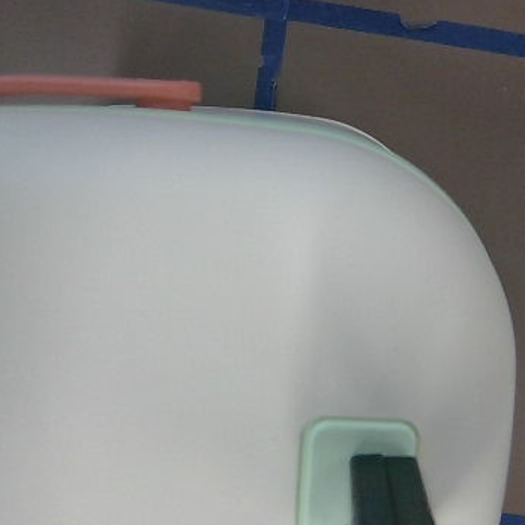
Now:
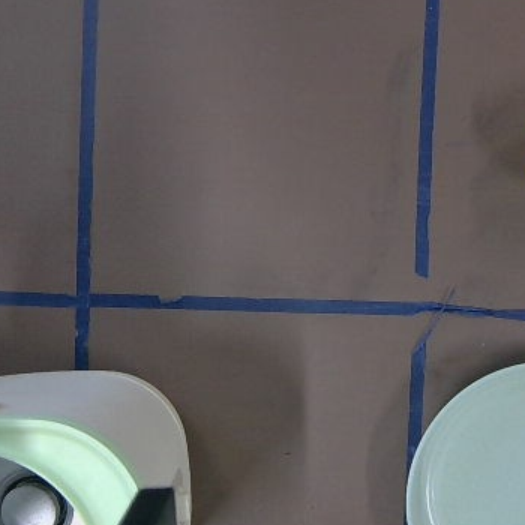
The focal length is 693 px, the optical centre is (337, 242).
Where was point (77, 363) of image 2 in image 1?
[258, 103]
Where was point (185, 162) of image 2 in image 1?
out of view
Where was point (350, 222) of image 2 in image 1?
out of view
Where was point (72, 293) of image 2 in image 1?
out of view
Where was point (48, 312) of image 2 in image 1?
[220, 21]
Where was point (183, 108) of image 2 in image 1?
out of view
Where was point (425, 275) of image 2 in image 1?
out of view
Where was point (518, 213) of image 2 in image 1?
out of view
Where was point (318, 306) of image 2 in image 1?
out of view
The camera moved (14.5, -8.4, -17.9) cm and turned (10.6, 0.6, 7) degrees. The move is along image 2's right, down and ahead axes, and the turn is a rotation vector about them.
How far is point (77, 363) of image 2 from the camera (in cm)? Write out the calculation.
Same point in image 1: (258, 103)
Lens distortion: small
Corrected for the turn = (258, 103) rotated by (-10.6, -0.6, -7) degrees = (244, 243)
Shift in x = 244 - 77 = 167 px
Pixels from centre = 244 - 337 = -93 px
Depth = (focal length · move right - pixels from centre · move ahead) / shift = (693 · 14.5 - (-93) · (-17.9)) / 167 = (10048.5 - 1664.7) / 167 = 8383.8 / 167 = 50.2 cm
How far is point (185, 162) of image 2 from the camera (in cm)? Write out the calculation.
Same point in image 1: out of view, so can't triangulate
Depth by eye ≈ 49.7 cm
